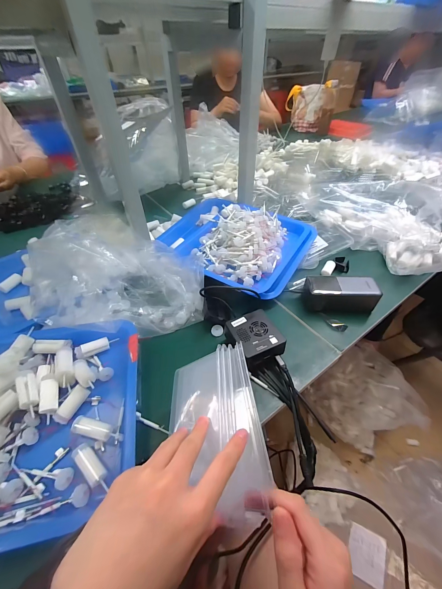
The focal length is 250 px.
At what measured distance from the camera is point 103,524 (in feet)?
0.486

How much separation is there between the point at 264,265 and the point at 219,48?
4.495ft

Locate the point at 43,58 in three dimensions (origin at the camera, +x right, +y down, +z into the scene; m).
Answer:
(-0.384, -0.510, 0.532)

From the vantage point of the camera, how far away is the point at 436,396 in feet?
3.713

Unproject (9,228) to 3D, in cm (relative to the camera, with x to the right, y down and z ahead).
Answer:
(-63.8, -19.9, 74.3)

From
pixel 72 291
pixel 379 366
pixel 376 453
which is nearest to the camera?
pixel 72 291

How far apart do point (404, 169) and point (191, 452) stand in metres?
1.205

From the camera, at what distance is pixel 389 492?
796mm

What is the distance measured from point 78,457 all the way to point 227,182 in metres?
0.831

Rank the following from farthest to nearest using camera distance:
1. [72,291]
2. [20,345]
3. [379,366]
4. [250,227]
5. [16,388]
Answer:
[379,366] > [250,227] > [72,291] > [20,345] > [16,388]

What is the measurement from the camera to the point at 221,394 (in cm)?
29.1

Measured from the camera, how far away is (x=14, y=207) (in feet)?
2.474

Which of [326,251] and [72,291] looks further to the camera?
[326,251]

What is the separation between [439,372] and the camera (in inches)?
45.39

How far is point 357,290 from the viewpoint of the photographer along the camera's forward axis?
1.477 ft

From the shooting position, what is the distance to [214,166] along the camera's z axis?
949 mm

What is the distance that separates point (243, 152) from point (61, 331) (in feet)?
1.804

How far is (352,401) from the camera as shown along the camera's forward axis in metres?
0.834

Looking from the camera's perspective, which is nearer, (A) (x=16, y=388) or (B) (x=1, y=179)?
(A) (x=16, y=388)

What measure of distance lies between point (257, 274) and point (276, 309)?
80 mm

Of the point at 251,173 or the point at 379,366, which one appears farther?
the point at 379,366

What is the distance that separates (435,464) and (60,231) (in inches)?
51.08

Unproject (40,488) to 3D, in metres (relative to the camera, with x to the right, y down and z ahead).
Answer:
(-0.208, 0.225, 0.284)
